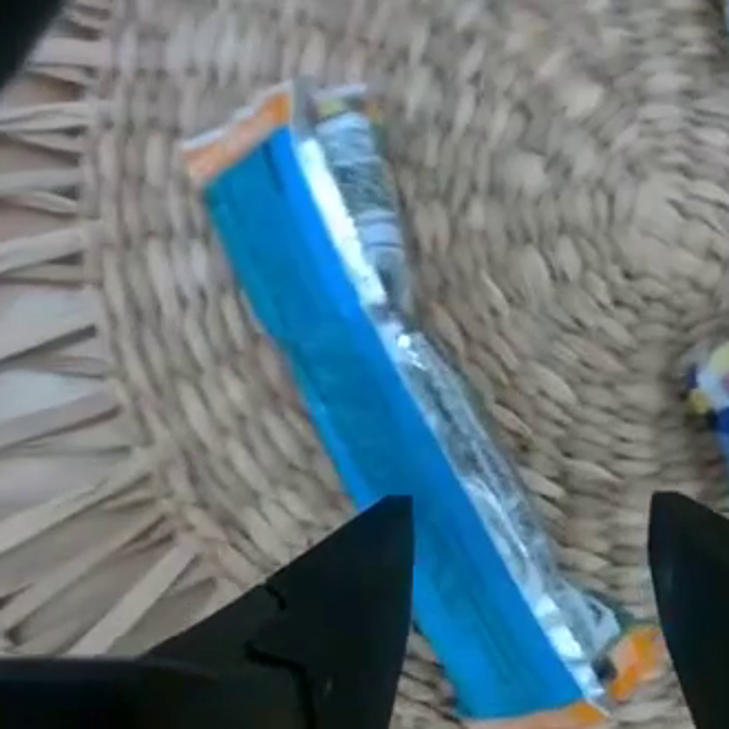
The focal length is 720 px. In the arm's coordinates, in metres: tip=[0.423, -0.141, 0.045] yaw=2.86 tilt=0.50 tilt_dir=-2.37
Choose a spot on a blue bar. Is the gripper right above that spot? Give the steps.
Blue bar: pixel (400, 431)
Spot straight below the gripper: (489, 517)
Offset right in the image ≈ -0.017 m
Offset up in the image ≈ 0.016 m
Image right, in the arm's axes = (cos(yaw), sin(yaw)) = (cos(2.86), sin(2.86)) = (-0.961, 0.278)
Image up, in the arm's axes = (-sin(yaw), cos(yaw)) = (-0.278, -0.961)
Move = offset right × image right + offset up × image up = -0.017 × (-0.961, 0.278) + 0.016 × (-0.278, -0.961) = (0.012, -0.020) m
Target = tip + move = (0.423, -0.141) + (0.012, -0.020) = (0.435, -0.161) m
Length of the move = √(0.012² + (-0.020)²) = 0.023 m
Lined up (within 0.02 m)? 0.023 ≥ 0.02, so no
